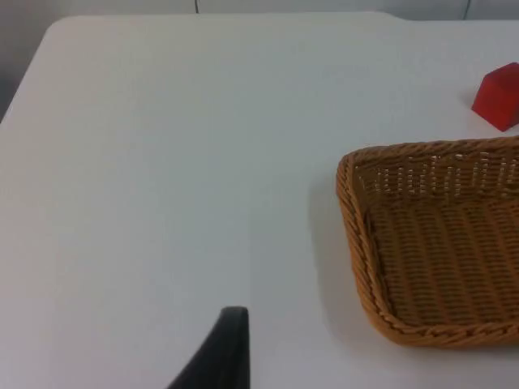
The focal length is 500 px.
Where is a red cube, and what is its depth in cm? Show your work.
Location: (499, 96)
Opposite edges: (495, 70), (495, 127)
Size in pixels = 127 - 70 = 57 px
Actual size ≈ 6.4 cm
Distance from the camera = focal length · actual size / size in pixels = 500 · 6.4 / 57 = 56.1 cm
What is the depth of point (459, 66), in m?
0.650
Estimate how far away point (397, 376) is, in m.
0.392
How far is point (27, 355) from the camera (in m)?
0.407
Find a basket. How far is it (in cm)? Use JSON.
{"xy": [357, 242], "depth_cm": 39.9}
